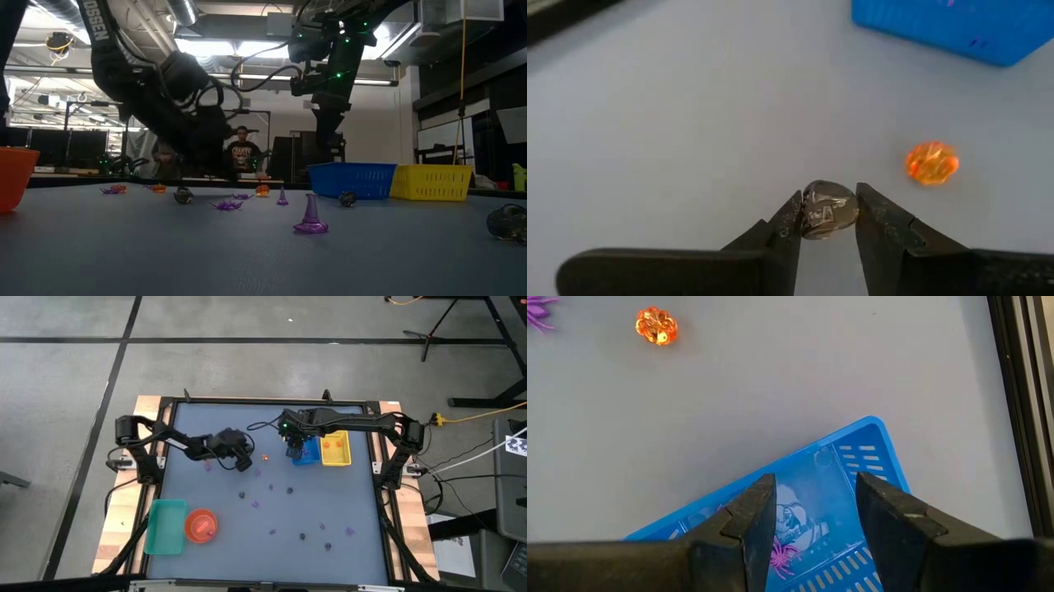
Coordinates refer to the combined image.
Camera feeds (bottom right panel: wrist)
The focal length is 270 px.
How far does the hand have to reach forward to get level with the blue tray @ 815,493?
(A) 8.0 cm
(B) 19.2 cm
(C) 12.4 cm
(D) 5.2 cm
A
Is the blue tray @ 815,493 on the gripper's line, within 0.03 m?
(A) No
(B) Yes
A
